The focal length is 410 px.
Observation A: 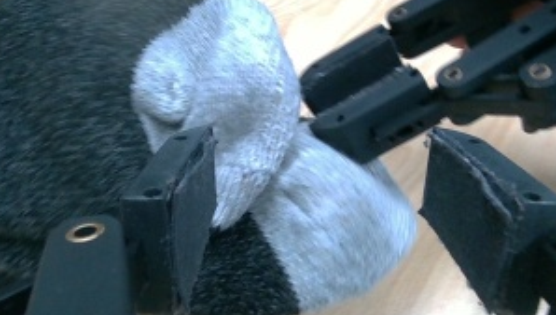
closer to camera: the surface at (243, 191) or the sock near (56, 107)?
the surface at (243, 191)
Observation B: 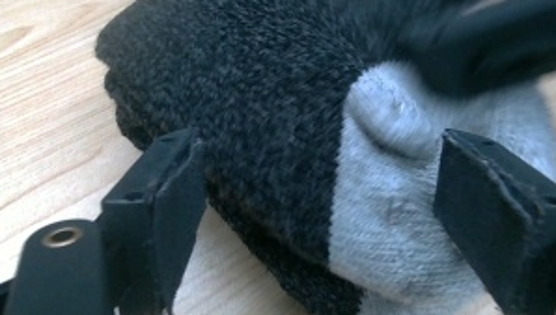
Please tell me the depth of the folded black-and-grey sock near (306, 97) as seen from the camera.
5.5 in
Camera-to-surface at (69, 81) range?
9.2 in
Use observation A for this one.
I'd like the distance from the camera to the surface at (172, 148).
3.6 in
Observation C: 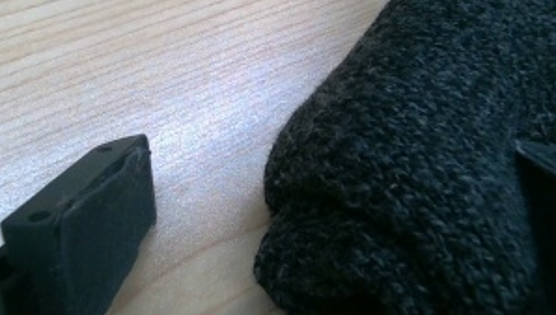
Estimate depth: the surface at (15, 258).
2.5 in
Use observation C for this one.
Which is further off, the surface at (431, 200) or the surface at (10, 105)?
the surface at (10, 105)
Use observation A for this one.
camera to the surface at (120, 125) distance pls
6.8 in
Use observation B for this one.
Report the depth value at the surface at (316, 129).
5.4 in
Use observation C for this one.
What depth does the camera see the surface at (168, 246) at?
4.8 in
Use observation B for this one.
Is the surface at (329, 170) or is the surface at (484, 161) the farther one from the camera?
the surface at (329, 170)
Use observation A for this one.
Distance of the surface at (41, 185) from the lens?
6.7 in
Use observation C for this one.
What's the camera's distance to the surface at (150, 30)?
6.1 in
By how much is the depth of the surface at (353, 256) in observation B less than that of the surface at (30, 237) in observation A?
1.3 in
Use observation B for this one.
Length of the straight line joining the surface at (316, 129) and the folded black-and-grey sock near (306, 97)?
0.5 in
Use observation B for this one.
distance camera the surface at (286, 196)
5.4 in
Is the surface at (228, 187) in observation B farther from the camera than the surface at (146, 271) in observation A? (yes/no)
yes
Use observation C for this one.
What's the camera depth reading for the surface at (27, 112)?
4.5 in
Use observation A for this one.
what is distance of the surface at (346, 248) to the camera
6.2 in
